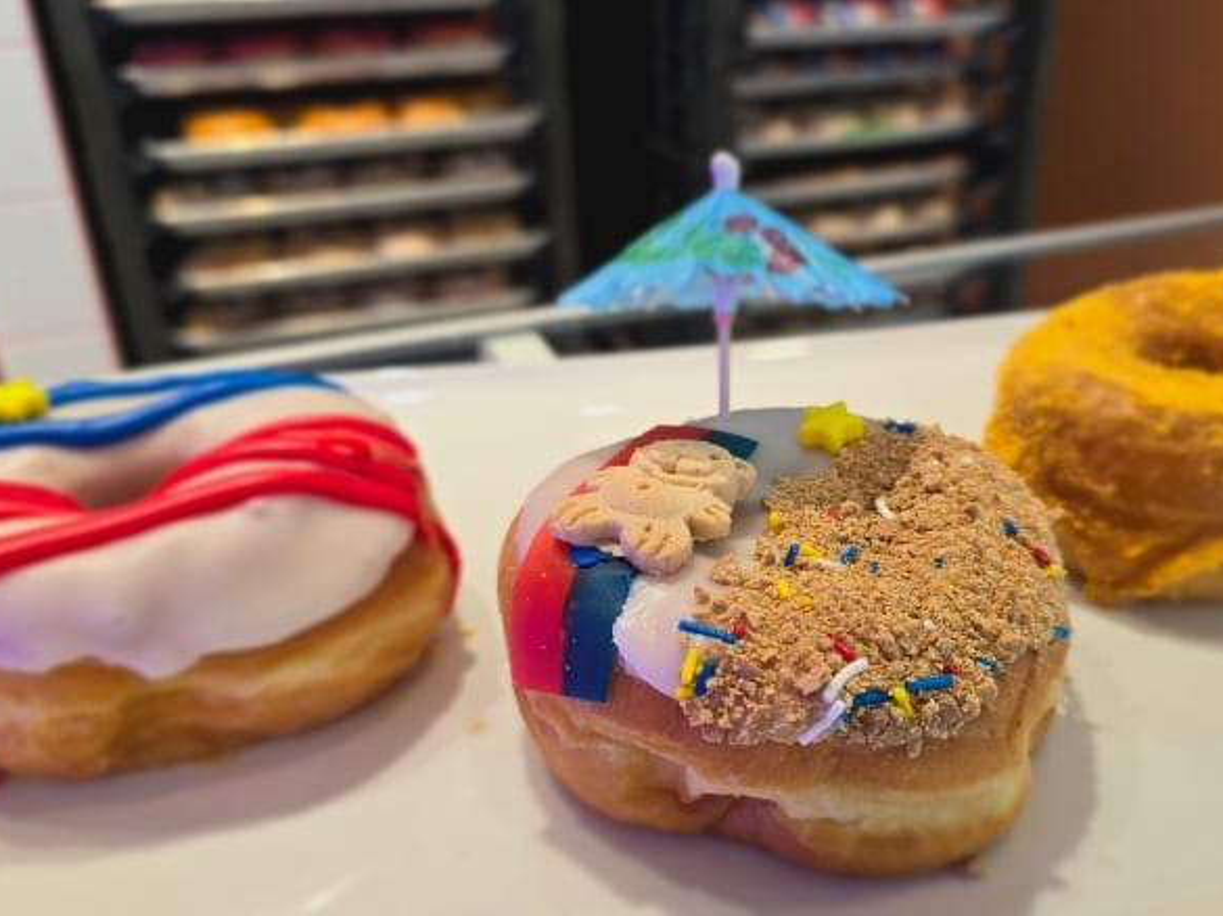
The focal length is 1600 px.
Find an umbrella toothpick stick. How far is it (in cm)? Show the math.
Position in the image: (726, 268)
Edges: (563, 293), (893, 289)
Span in the image = sqrt((893 - 563)^2 + (293 - 289)^2) = 330 px
Real span: about 6.0 cm
Distance from the camera = focal length * real span / span in the image = 1600 * 6.0 / 330 = 29.1 cm
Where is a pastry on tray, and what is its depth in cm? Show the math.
Position in the image: (789, 634)
Edges: (500, 592), (1060, 676)
Span in the image = sqrt((1060 - 500)^2 + (676 - 592)^2) = 566 px
Real span: about 9.3 cm
Distance from the camera = focal length * real span / span in the image = 1600 * 9.3 / 566 = 26.3 cm
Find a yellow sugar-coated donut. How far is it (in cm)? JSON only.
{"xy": [1219, 436], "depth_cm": 32.1}
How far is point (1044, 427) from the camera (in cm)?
33.9
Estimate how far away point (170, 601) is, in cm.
28.2
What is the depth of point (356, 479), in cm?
30.5
